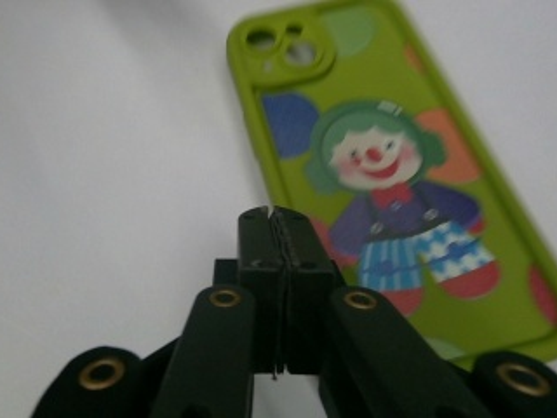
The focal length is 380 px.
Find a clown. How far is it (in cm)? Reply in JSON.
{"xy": [408, 220], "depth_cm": 12.2}
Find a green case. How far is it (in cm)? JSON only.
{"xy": [378, 162], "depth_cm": 13.0}
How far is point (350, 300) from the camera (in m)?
0.070
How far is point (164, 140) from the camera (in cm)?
15.6
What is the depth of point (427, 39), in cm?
16.2
